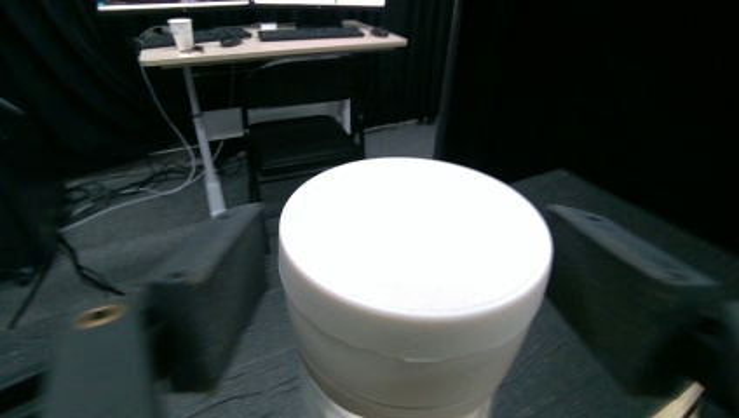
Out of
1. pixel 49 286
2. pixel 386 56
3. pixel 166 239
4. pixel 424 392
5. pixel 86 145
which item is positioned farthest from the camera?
pixel 386 56

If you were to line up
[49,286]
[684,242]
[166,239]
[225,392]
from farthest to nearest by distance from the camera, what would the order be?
[166,239]
[49,286]
[684,242]
[225,392]

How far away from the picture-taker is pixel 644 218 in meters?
0.33

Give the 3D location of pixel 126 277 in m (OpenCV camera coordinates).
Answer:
(-0.919, 0.259, 1.421)

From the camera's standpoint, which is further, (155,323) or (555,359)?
(555,359)

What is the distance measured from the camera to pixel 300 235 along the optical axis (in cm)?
6.5

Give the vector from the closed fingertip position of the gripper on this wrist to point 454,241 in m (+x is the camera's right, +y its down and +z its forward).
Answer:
(0.005, -0.002, -0.048)

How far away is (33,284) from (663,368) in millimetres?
1825

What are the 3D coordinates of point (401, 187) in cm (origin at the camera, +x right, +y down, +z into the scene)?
(0.7, -0.5, 7.9)

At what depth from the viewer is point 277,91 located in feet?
3.94

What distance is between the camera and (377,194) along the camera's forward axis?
7.6 centimetres

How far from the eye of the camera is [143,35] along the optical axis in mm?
1469

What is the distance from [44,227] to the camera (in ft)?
4.69

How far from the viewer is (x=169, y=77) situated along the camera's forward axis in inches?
70.07

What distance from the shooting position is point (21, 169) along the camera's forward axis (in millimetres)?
1367

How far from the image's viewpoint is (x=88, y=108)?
1755 millimetres

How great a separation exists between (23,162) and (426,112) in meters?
2.22

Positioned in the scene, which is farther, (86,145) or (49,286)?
(86,145)

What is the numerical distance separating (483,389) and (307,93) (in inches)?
50.66

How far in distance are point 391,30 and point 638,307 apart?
2.37 meters

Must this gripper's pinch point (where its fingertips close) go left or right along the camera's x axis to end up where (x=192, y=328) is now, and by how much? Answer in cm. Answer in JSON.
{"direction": "left", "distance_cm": 4.0}

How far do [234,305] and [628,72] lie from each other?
1.16 metres

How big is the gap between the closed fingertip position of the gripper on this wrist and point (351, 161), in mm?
1351

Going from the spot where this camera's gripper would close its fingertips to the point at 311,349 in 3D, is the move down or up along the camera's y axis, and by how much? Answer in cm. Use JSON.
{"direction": "down", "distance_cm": 1.7}

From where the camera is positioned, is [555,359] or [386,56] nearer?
[555,359]

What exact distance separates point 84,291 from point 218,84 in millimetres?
1042

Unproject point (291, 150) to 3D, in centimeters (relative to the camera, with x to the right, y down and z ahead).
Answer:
(-28.4, -21.7, 139.1)
